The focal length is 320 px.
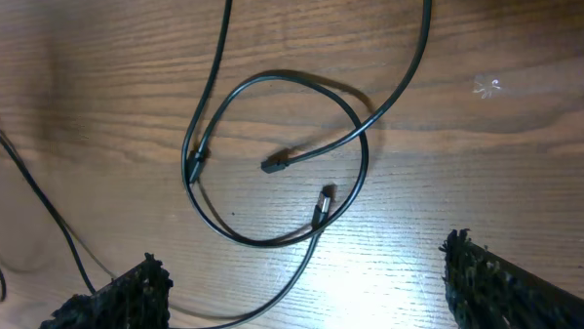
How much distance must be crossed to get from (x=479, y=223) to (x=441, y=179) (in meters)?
0.039

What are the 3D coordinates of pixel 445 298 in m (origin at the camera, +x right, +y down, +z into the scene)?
(0.040, 0.035, 0.082)

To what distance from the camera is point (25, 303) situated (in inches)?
16.80

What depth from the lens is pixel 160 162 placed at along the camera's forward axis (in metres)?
0.301

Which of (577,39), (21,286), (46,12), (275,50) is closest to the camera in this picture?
(577,39)

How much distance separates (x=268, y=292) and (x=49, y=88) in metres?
0.311

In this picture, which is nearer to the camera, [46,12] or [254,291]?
[254,291]

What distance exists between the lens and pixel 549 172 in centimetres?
19.5

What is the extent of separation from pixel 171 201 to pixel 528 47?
304 mm

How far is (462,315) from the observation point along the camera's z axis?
0.078m

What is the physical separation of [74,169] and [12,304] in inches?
10.21

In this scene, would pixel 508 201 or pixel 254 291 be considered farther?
pixel 254 291

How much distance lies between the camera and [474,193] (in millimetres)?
212

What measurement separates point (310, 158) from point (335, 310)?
0.430 feet

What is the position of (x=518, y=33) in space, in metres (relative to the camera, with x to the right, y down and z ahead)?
(0.136, -0.079, 0.187)

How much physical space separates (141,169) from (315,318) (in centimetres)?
21.5

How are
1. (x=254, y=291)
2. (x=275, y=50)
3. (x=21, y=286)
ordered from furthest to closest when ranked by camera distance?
(x=21, y=286) → (x=254, y=291) → (x=275, y=50)

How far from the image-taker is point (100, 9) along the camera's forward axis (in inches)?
11.47

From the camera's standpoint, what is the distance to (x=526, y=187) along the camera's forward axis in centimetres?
20.1

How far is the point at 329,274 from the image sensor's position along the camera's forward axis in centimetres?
26.2

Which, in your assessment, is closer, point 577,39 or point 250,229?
point 577,39

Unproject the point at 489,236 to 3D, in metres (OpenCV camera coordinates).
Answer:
(0.135, 0.049, 0.214)

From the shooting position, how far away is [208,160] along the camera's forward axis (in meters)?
0.282
